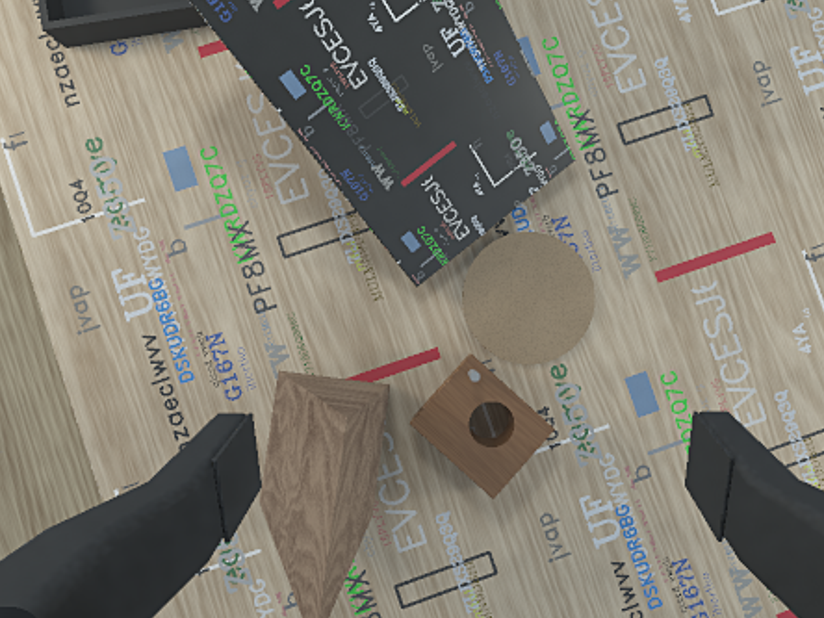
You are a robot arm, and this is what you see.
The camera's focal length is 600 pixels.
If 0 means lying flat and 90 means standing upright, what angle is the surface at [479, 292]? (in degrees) approx. 0°
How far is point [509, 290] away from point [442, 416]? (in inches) approx. 4.2 inches
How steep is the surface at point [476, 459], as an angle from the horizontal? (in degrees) approx. 0°
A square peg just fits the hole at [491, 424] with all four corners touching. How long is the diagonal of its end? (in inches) approx. 1.2 inches
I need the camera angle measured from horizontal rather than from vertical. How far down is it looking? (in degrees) approx. 85°
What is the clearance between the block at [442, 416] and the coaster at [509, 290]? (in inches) approx. 0.4 inches
